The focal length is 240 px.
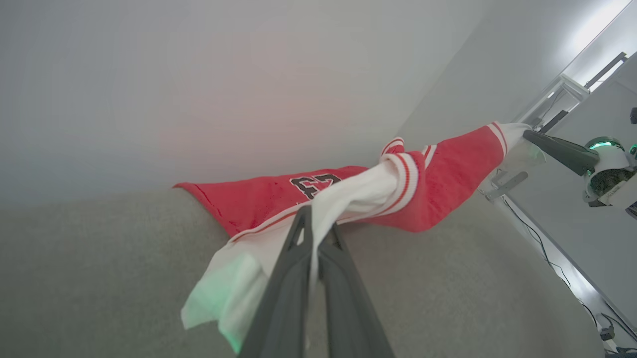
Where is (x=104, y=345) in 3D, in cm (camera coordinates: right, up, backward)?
(-14.7, -12.0, -16.0)

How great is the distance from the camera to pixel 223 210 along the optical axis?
0.279 meters

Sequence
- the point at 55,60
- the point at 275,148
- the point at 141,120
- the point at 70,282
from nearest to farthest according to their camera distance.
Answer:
the point at 70,282, the point at 55,60, the point at 141,120, the point at 275,148

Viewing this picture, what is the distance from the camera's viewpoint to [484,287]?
355mm

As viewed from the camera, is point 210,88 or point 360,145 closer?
point 210,88

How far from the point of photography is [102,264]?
194mm

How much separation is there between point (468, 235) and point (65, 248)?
53.9 cm

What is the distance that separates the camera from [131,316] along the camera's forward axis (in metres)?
0.177

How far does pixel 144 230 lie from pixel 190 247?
0.150 feet

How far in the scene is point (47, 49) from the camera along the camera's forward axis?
226mm

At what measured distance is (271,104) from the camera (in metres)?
0.394

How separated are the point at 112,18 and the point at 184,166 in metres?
0.230

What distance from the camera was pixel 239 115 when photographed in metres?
0.385

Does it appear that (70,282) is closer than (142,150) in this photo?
Yes

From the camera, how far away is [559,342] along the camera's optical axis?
348mm

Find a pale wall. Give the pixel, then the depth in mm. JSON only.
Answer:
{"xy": [199, 75], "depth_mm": 313}

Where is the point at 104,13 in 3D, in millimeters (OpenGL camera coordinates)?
(-208, 157, -227)

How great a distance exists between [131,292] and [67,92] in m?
0.240
